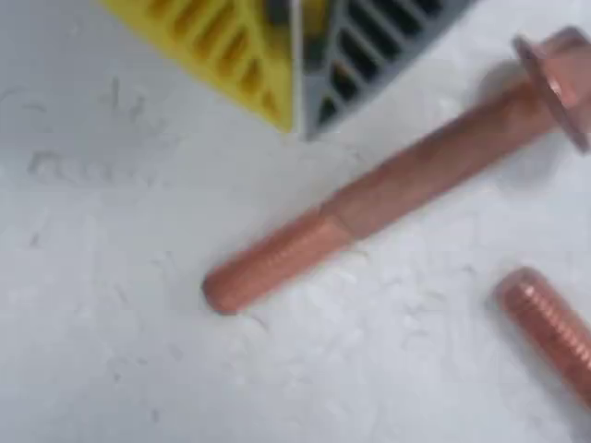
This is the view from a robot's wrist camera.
The camera is separated from point (14, 407) by 14.4 cm.
Measured point to point, point (92, 396) and point (192, 294) are 4.8 cm apart.
Relative to the camera, point (192, 294) sits at a depth of 15.8 cm.
From where the picture was taken, point (49, 418) is about 14.4 cm away.
